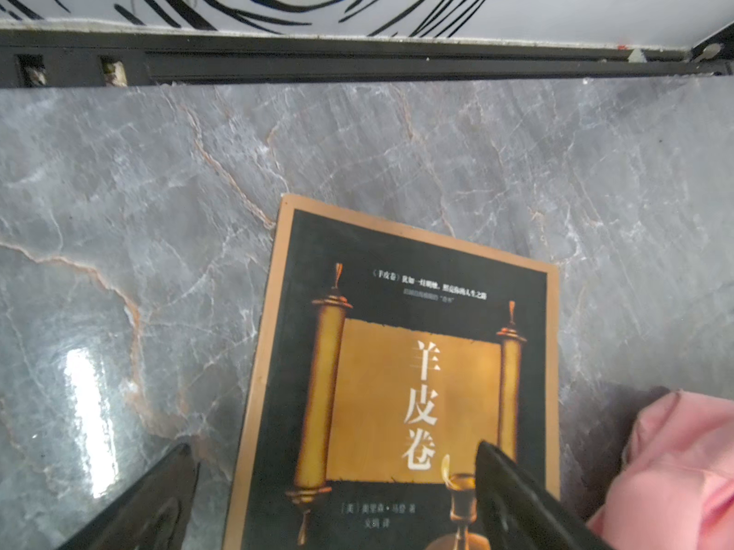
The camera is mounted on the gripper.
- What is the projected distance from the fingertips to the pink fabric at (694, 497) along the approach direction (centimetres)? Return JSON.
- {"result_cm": 1.4}
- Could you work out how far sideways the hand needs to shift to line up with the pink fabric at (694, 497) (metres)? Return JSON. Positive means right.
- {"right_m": 0.151}
